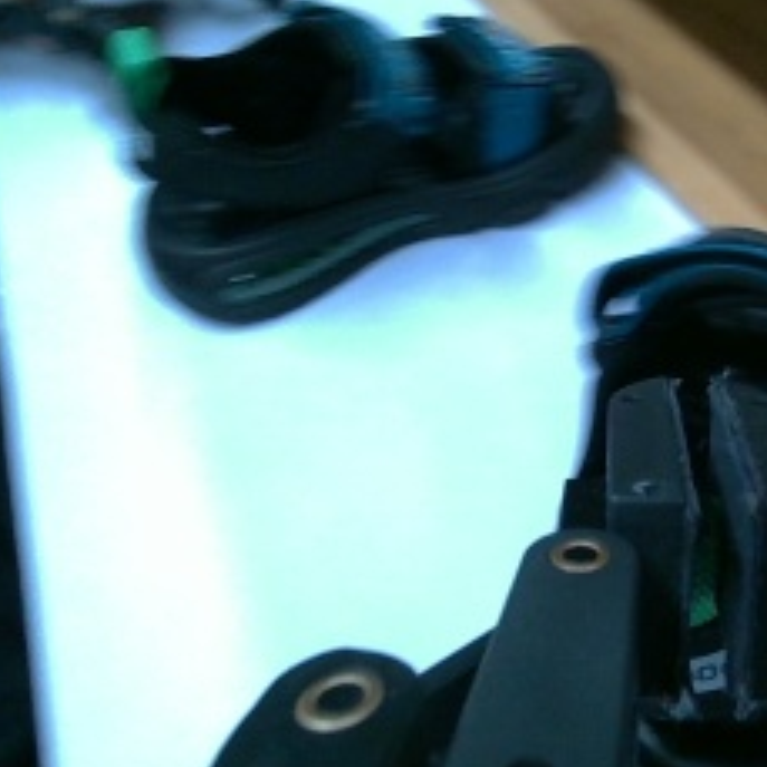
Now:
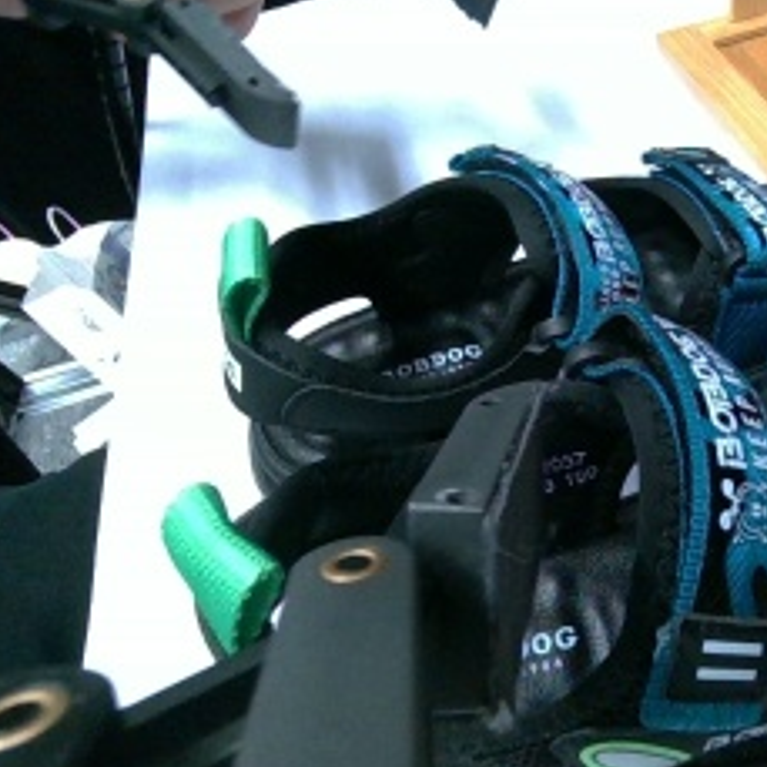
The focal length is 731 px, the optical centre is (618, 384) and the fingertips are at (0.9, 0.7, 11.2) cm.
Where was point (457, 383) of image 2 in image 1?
[301, 151]
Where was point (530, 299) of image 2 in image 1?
[345, 89]
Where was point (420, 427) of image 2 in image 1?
[283, 192]
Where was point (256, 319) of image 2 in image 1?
[157, 98]
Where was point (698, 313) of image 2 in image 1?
[470, 118]
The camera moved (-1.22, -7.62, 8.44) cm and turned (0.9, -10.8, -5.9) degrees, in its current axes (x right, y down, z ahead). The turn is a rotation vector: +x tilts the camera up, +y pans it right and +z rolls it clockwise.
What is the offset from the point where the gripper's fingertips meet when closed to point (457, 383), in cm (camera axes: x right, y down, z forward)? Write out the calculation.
In image 1: (301, 151)
Lens distortion: small
Without the rotation = (301, 151) rotated by (-0.9, 10.8, 5.9) degrees = (478, 154)
Disparity in y = 154 - 383 = -229 px
Pixels from centre = 154 - 384 = -230 px
Depth = (focal length × move down - pixels from centre × move ahead) / disparity = (731 × (-7.62) - (-230) × 8.44) / (-229) = (-5570.22 - (-1941.2)) / (-229) = -3629.02 / (-229) = 15.8 cm
Right of the camera = (x - centre x) × depth / focal length = (457 - 618) × 15.8 / 731 = -3.5 cm
Down from the camera = (y - centre y) × depth / focal length = (383 - 384) × 15.8 / 731 = 0.0 cm
From the fingertips = (right, down, depth) - fingertips = (-3.5, 0.0, 15.8) - (0.9, 0.7, 11.2) = (-4.4, -0.7, 4.6) cm
Between the fingers? no
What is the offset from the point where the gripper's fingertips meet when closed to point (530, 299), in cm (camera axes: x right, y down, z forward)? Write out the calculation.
In image 1: (345, 89)
Lens distortion: small
Without the rotation = (345, 89) rotated by (-0.9, 10.8, 5.9) degrees = (523, 97)
Disparity in y = 97 - 299 = -202 px
Pixels from centre = 97 - 384 = -287 px
Depth = (focal length × move down - pixels from centre × move ahead) / disparity = (731 × (-7.62) - (-287) × 8.44) / (-202) = (-5570.22 - (-2422.28)) / (-202) = -3147.94 / (-202) = 15.6 cm
Right of the camera = (x - centre x) × depth / focal length = (530 - 618) × 15.6 / 731 = -1.9 cm
Down from the camera = (y - centre y) × depth / focal length = (299 - 384) × 15.6 / 731 = -1.8 cm
From the fingertips = (right, down, depth) - fingertips = (-1.9, -1.8, 15.6) - (0.9, 0.7, 11.2) = (-2.8, -2.5, 4.4) cm
Between the fingers? no
